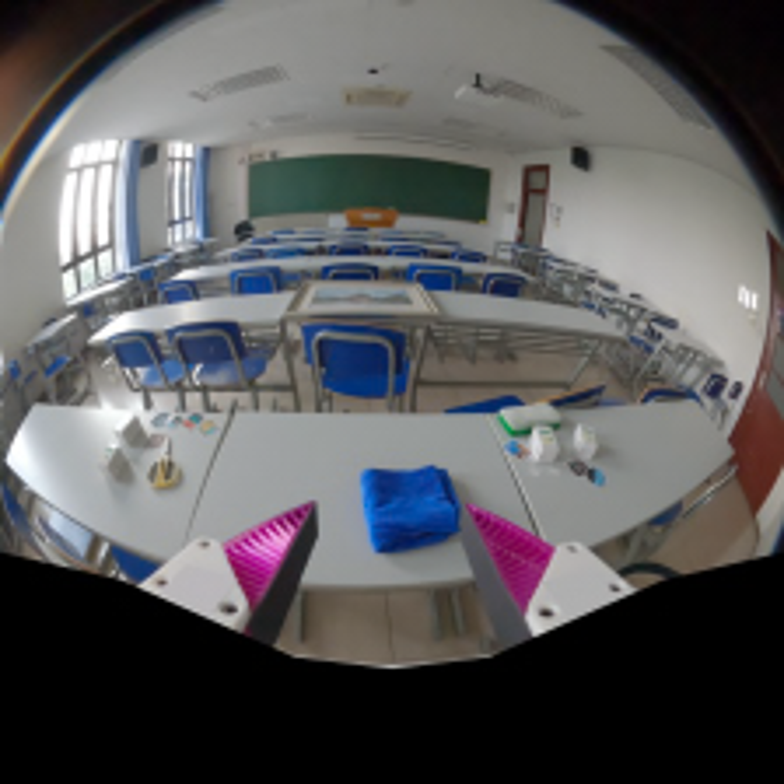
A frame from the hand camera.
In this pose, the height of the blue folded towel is 50 millimetres.
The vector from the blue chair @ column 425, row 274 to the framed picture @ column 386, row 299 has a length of 794 millimetres.
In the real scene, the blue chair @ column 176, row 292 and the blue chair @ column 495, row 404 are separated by 2191 millimetres, point to point.
